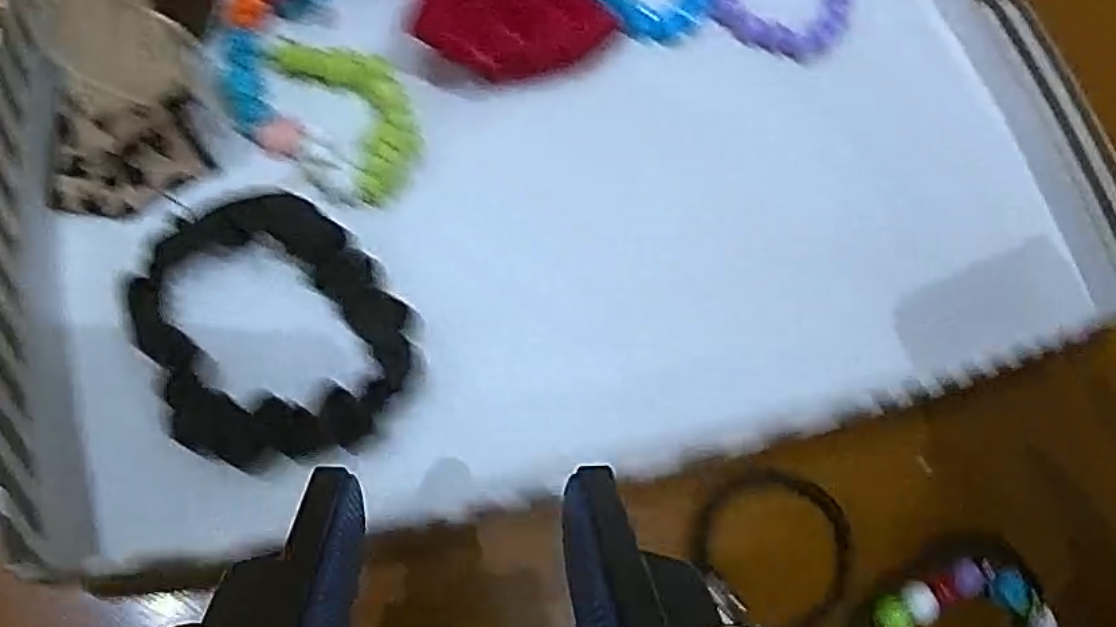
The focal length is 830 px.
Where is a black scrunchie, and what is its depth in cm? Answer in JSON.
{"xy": [208, 423], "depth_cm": 16.8}
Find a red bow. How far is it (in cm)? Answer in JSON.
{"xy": [500, 18], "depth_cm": 22.0}
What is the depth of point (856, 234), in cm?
22.6
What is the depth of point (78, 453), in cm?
17.1
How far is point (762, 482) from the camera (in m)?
0.19
